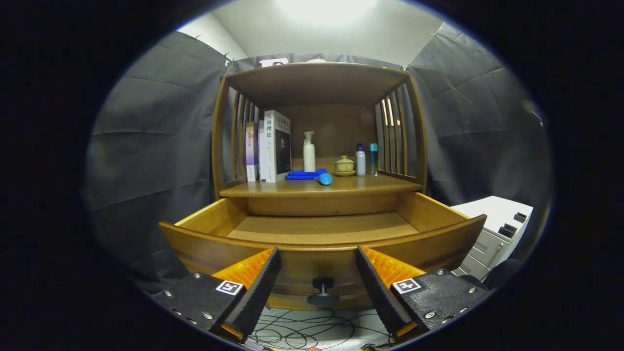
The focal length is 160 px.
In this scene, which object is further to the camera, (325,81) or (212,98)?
(212,98)

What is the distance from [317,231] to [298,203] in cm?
12.0

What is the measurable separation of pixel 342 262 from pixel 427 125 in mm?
1220

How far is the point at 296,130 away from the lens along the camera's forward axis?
649 mm

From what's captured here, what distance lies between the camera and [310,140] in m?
0.571

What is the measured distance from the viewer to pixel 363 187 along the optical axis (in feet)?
1.178

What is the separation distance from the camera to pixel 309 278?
14.4 centimetres

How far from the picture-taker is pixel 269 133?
0.456 m

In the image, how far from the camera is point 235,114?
40.0 centimetres

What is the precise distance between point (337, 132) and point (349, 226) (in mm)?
461

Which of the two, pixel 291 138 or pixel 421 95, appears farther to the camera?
pixel 421 95

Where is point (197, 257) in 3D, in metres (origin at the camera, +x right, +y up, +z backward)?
(-0.170, -0.123, -0.154)

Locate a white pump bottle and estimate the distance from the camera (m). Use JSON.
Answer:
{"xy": [309, 152], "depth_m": 0.562}

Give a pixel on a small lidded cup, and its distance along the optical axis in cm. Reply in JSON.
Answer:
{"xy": [344, 165], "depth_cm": 55.0}

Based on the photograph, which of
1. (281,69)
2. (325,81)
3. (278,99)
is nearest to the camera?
(281,69)

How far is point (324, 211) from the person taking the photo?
455 millimetres

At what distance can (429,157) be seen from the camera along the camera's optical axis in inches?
35.60

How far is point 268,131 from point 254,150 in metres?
0.094

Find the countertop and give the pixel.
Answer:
(380,184)

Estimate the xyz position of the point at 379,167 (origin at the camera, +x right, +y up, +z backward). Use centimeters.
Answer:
(26.6, 7.0, -63.3)
